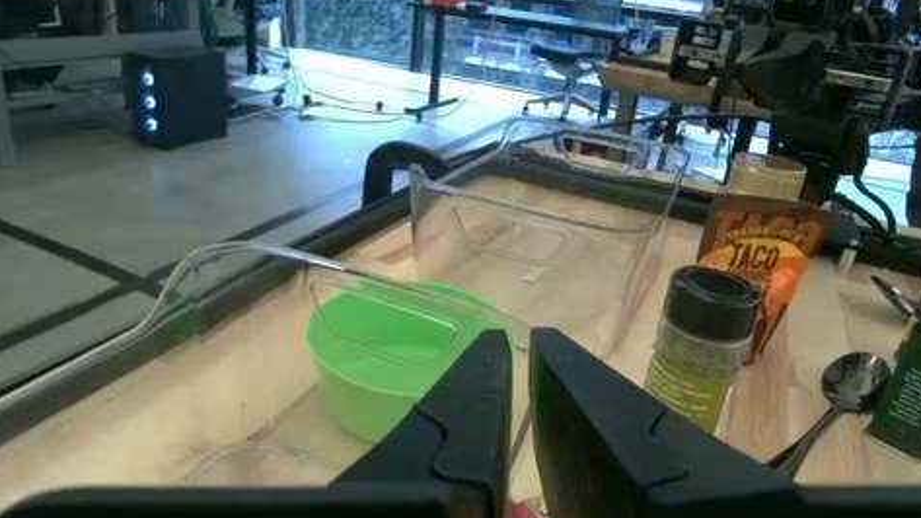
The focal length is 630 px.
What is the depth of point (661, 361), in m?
0.35
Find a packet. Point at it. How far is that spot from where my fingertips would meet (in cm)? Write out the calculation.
Where the fingertips would meet: at (527, 352), depth ≈ 11.0 cm
Packet: at (766, 232), depth ≈ 40.8 cm
Ahead = object depth - fingertip depth = 40.8 - 11.0 = 29.8 cm
Right of the fingertips ≈ 18.3 cm
Down from the fingertips ≈ -2.5 cm
Straight-line distance = √(ahead² + right² + down²) = √(29.8² + 18.3² + (-2.5)²) = 35.1 cm
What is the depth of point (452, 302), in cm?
39.9
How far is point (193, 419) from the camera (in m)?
0.35
